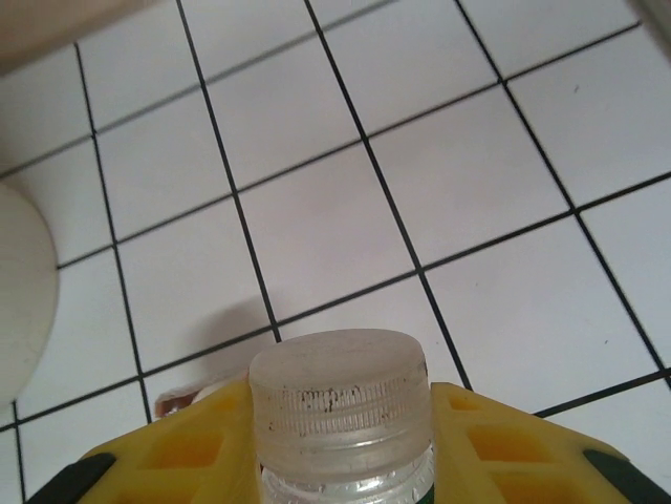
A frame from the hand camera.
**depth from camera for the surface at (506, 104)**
It's roughly 27.4 centimeters from the lens.

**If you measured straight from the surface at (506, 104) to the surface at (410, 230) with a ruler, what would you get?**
About 10.7 centimeters.

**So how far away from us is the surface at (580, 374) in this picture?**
23.0 centimeters or so.

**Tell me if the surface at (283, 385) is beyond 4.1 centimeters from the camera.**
yes

